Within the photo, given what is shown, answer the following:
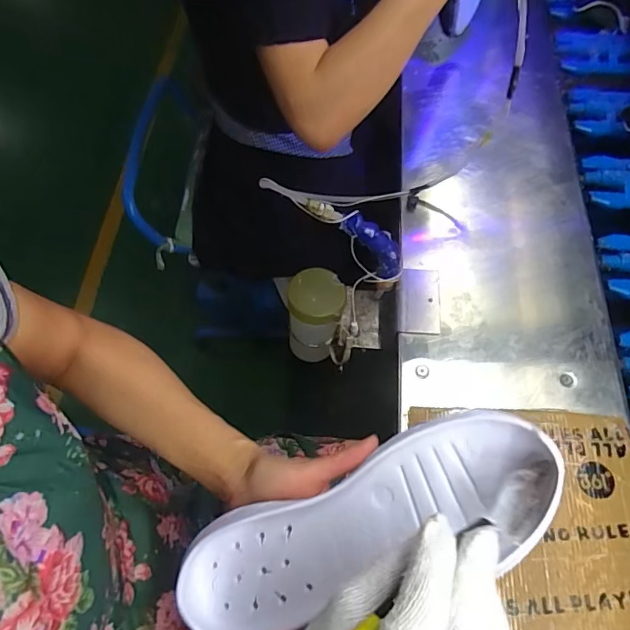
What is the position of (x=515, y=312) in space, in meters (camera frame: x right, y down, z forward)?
(0.231, -0.003, 0.539)

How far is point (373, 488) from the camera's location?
0.33m

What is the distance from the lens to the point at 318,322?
568 millimetres

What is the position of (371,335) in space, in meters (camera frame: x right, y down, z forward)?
(0.073, 0.026, 0.597)

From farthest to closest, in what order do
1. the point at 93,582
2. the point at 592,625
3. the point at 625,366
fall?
the point at 625,366 → the point at 592,625 → the point at 93,582

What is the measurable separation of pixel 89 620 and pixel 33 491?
0.08 metres

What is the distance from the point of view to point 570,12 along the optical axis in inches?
31.19

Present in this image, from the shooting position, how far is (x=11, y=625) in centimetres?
21.1

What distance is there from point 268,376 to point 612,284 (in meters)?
0.92

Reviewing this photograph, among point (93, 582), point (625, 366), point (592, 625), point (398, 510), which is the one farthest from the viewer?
point (625, 366)

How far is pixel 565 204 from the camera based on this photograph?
60.1cm

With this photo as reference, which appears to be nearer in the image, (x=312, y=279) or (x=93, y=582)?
(x=93, y=582)

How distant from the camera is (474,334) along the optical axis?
52.8 centimetres

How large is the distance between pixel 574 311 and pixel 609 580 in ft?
0.88

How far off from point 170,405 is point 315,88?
0.33 meters

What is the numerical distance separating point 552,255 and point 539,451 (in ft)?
1.17

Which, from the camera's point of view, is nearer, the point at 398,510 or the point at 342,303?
the point at 398,510

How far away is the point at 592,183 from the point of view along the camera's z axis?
0.65 meters

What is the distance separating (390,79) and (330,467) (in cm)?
37.2

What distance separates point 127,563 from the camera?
0.40m

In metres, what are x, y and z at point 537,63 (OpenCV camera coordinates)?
(0.336, -0.380, 0.707)

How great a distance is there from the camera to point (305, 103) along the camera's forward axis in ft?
1.54
